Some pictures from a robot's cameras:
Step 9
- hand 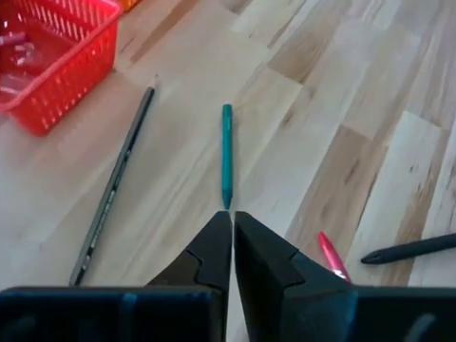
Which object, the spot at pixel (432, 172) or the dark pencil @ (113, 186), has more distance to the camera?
Ranking the spot at pixel (432, 172) and the dark pencil @ (113, 186) by depth, the farther comes out as the spot at pixel (432, 172).
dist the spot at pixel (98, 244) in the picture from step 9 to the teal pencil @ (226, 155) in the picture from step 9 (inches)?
The teal pencil @ (226, 155) in the picture from step 9 lies at a distance from the spot at pixel (98, 244) in the picture from step 9 of about 4.3 inches.
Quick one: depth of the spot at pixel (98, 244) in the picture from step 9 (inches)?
The spot at pixel (98, 244) in the picture from step 9 lies at roughly 7.7 inches from the camera.
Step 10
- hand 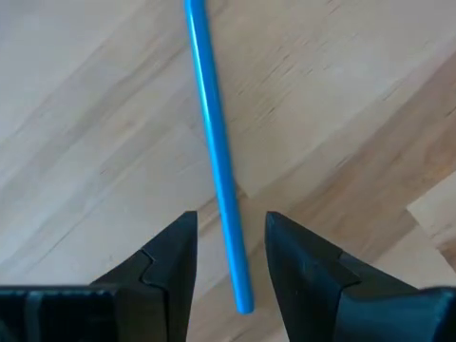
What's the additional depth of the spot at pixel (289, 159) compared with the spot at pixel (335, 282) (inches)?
The extra depth of the spot at pixel (289, 159) over the spot at pixel (335, 282) is 2.5 inches.
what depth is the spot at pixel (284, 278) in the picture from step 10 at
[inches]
From where the picture was taken, the spot at pixel (284, 278) in the picture from step 10 is about 3.4 inches away.
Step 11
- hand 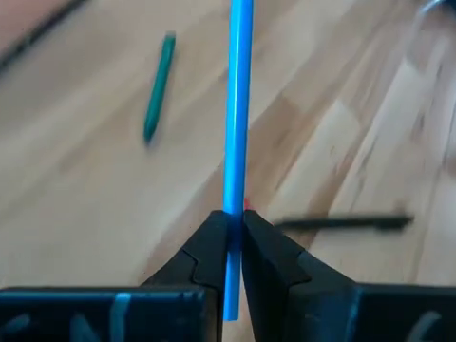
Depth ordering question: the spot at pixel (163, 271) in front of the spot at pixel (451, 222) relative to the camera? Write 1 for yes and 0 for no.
1
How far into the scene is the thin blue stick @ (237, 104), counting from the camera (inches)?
The distance between the lens and the thin blue stick @ (237, 104) is 3.6 inches.
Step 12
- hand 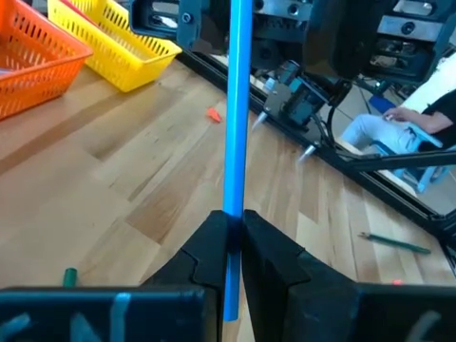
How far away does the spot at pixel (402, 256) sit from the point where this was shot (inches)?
The distance between the camera and the spot at pixel (402, 256) comes out to 18.9 inches.
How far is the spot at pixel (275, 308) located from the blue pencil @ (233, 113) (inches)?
The distance from the spot at pixel (275, 308) to the blue pencil @ (233, 113) is 2.2 inches.
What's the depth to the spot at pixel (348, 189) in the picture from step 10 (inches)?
Along the camera's viewing axis, the spot at pixel (348, 189) in the picture from step 10 is 5.1 inches out.
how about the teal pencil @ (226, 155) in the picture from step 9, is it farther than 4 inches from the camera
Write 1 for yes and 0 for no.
1
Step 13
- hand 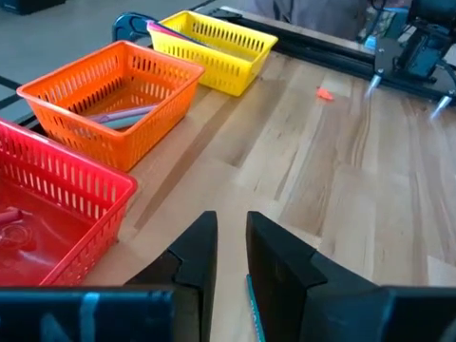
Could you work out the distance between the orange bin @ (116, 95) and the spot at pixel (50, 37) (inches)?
Between the orange bin @ (116, 95) and the spot at pixel (50, 37), the distance is 99.8 inches.
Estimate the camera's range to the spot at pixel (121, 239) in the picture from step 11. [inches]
The range from the camera to the spot at pixel (121, 239) in the picture from step 11 is 6.5 inches.
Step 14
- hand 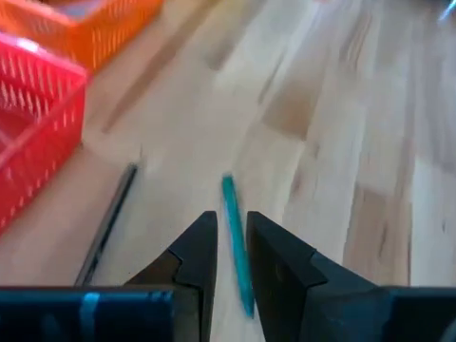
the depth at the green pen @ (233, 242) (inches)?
The range from the camera to the green pen @ (233, 242) is 7.3 inches.
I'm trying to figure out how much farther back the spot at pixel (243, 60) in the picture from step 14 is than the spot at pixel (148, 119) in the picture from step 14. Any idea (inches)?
The spot at pixel (243, 60) in the picture from step 14 is farther from the camera than the spot at pixel (148, 119) in the picture from step 14 by 2.4 inches.
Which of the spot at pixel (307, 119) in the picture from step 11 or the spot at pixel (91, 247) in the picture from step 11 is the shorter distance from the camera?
Between the spot at pixel (307, 119) in the picture from step 11 and the spot at pixel (91, 247) in the picture from step 11, the one that comes first in depth is the spot at pixel (91, 247) in the picture from step 11.
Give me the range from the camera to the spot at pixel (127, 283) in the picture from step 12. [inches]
The camera depth at the spot at pixel (127, 283) in the picture from step 12 is 8.6 inches.
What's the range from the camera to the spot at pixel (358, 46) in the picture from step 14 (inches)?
From the lens, the spot at pixel (358, 46) in the picture from step 14 is about 13.4 inches away.
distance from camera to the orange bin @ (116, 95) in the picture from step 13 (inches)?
The orange bin @ (116, 95) in the picture from step 13 sits 14.1 inches from the camera.
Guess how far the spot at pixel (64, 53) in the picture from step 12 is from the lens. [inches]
The distance from the camera to the spot at pixel (64, 53) in the picture from step 12 is 12.3 inches.
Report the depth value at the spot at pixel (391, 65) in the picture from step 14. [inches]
From the lens, the spot at pixel (391, 65) in the picture from step 14 is about 12.9 inches away.
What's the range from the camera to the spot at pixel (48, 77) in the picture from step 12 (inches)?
The distance from the camera to the spot at pixel (48, 77) in the picture from step 12 is 10.7 inches.
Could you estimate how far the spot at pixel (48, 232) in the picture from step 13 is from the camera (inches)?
Looking through the camera, the spot at pixel (48, 232) in the picture from step 13 is about 8.5 inches away.
